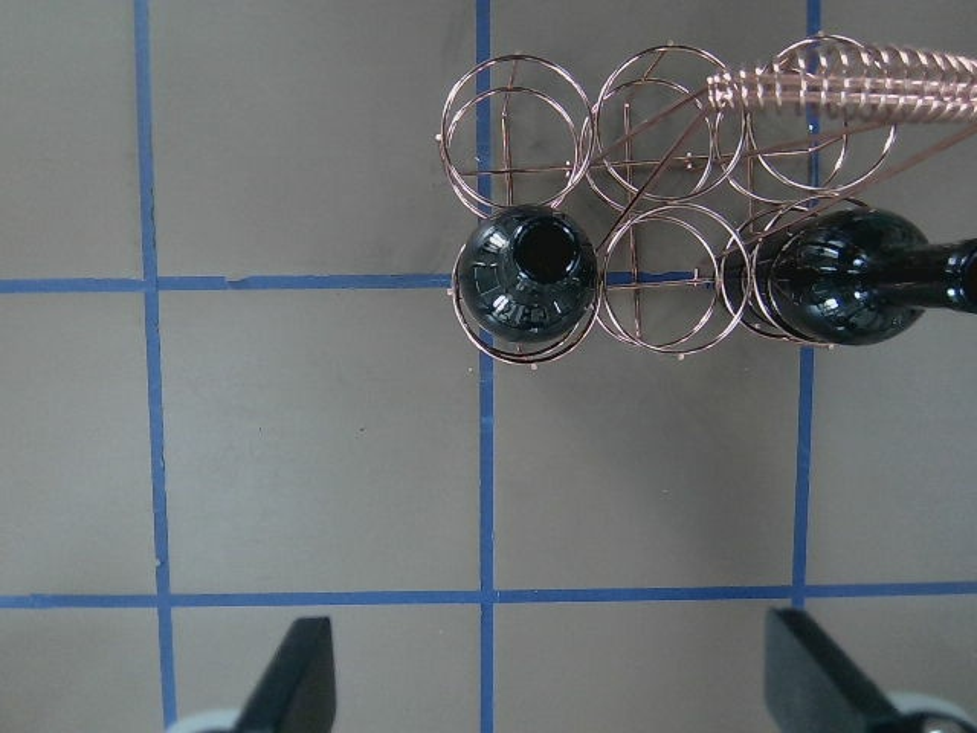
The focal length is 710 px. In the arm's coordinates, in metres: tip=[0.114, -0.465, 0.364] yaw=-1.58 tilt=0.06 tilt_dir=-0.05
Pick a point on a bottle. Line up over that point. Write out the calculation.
Bottle: at (527, 266)
Where the gripper would land: (508, 428)
Gap right in the image ~ 0.002 m
Gap up in the image ~ 0.093 m
Image right, in the arm's axes = (cos(yaw), sin(yaw)) = (cos(-1.58), sin(-1.58)) = (-0.009, -1.000)
Image up, in the arm's axes = (-sin(yaw), cos(yaw)) = (1.000, -0.009)
Move = gap right * image right + gap up * image up = 0.002 * (-0.009, -1.000) + 0.093 * (1.000, -0.009) = (0.093, -0.003) m
New position = tip + move = (0.114, -0.465) + (0.093, -0.003) = (0.207, -0.468) m
Length of the move = sqrt(0.093**2 + (-0.003)**2) = 0.093 m
Already lined up (within 0.02 m)? 0.093 >= 0.02, so no
